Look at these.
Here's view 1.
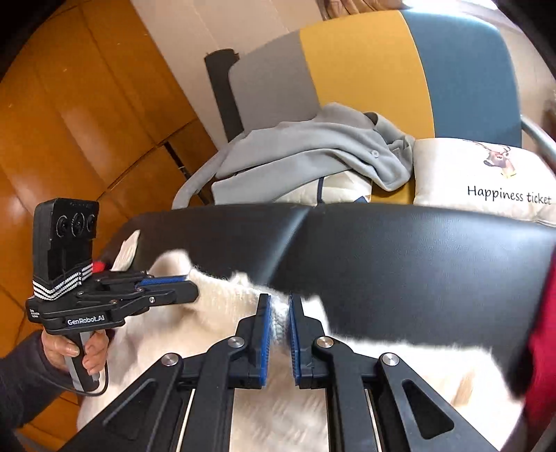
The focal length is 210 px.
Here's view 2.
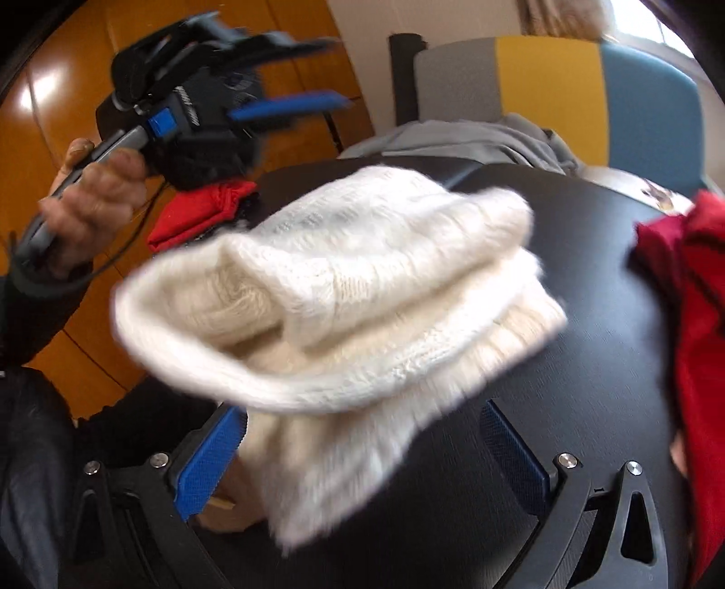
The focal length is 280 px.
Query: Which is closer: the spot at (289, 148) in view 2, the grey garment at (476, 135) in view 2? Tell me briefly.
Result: Going with the grey garment at (476, 135) in view 2.
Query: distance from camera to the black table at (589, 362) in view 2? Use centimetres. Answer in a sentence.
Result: The black table at (589, 362) in view 2 sits about 13.9 centimeters away.
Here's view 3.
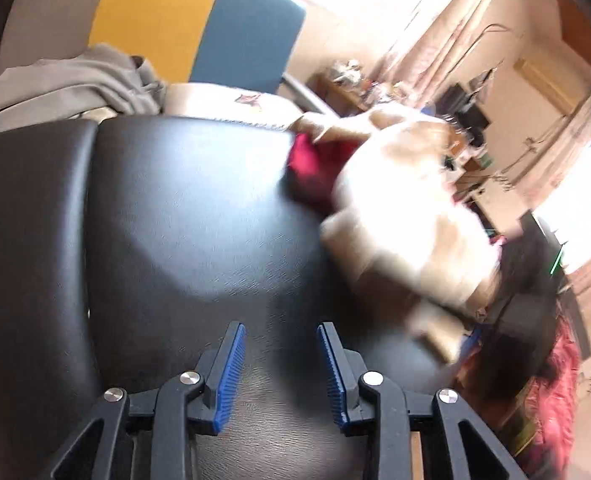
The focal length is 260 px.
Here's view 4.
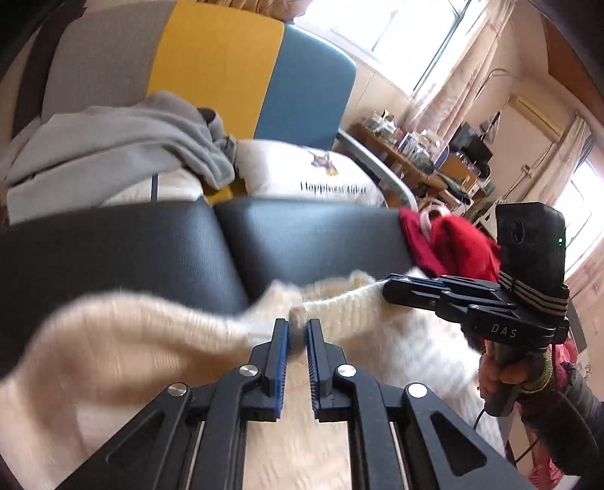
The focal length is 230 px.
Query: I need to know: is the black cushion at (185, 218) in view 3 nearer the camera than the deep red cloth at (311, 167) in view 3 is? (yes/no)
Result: Yes
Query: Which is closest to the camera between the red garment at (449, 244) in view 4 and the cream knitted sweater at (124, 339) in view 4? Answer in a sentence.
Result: The cream knitted sweater is closest.
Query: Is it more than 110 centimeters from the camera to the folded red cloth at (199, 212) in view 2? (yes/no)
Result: No
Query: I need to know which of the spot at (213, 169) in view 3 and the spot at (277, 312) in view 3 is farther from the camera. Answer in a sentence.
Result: I think the spot at (213, 169) in view 3.
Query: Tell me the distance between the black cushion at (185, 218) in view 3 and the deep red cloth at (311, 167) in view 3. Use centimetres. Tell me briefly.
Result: Approximately 21.2 centimeters.
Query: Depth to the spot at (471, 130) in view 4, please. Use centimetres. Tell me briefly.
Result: About 157.0 centimeters from the camera.
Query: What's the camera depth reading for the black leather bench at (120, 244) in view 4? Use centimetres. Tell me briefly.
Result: 18.2 centimeters, roughly.
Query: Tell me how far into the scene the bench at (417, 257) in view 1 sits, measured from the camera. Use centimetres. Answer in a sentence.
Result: It's 18.0 centimeters away.
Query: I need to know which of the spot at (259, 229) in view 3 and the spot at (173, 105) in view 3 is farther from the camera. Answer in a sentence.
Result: The farther one is the spot at (173, 105) in view 3.
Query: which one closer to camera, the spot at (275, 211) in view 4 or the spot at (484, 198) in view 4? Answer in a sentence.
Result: The spot at (275, 211) in view 4 is closest.
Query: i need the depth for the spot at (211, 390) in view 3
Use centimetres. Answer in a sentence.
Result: The depth is 6.8 centimeters.
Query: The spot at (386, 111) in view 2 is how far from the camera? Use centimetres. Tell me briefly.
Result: About 129.7 centimeters.
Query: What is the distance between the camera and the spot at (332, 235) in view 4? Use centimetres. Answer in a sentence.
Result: It's roughly 32.3 centimeters from the lens.
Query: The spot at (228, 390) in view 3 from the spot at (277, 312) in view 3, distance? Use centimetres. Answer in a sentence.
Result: They're about 15.6 centimeters apart.
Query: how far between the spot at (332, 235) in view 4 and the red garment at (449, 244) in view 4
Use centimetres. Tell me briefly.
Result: Estimated: 23.6 centimeters.
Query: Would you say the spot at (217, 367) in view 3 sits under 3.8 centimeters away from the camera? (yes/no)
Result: No
